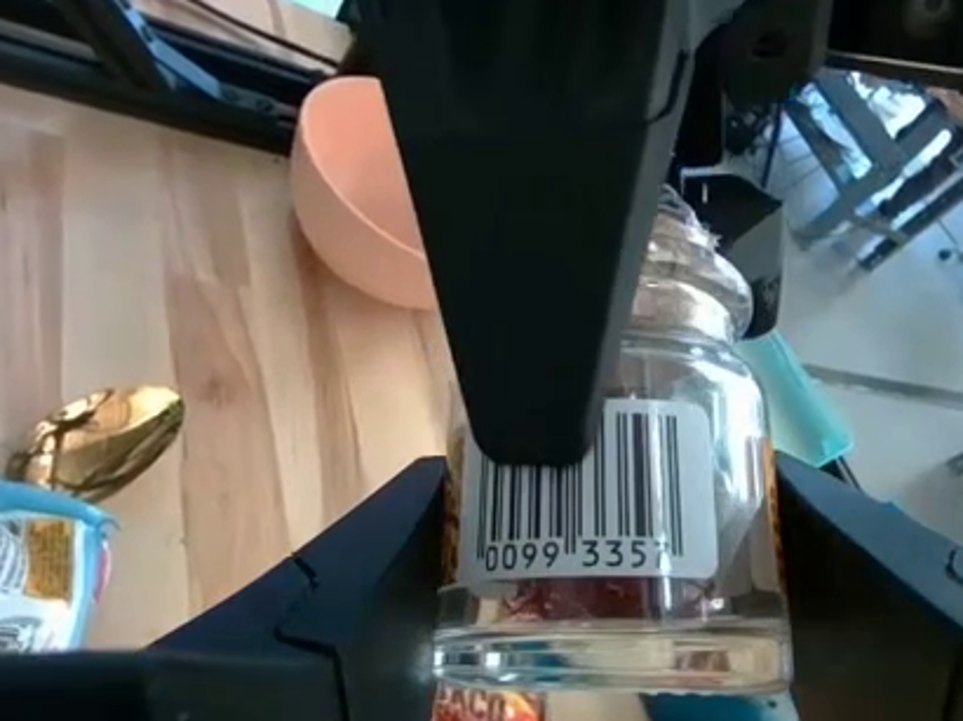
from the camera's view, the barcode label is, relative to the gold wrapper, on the right.
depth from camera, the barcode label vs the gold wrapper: closer
